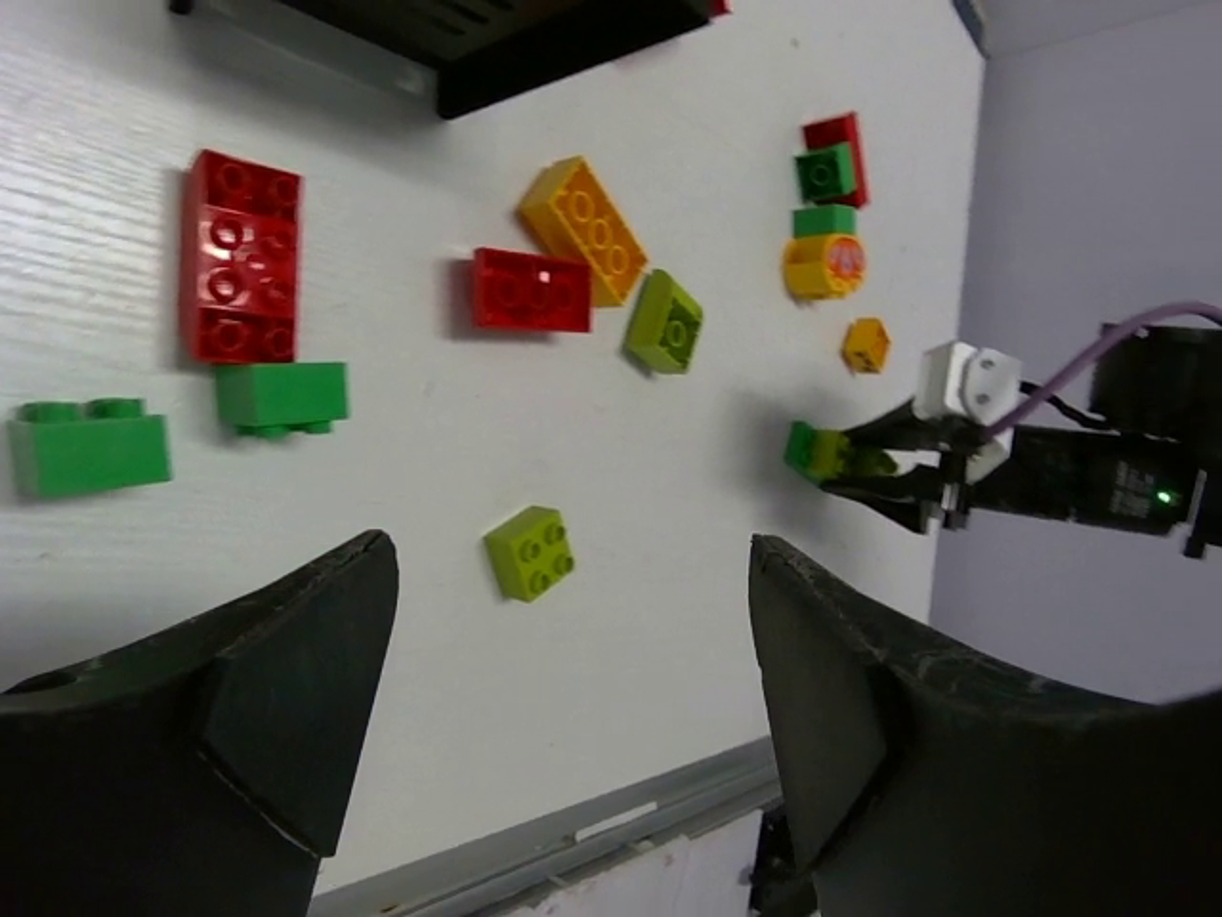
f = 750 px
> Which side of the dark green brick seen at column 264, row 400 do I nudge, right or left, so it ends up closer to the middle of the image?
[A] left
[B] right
[A] left
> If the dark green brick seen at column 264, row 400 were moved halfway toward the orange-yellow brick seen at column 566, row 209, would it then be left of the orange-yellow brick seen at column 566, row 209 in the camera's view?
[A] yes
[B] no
[A] yes
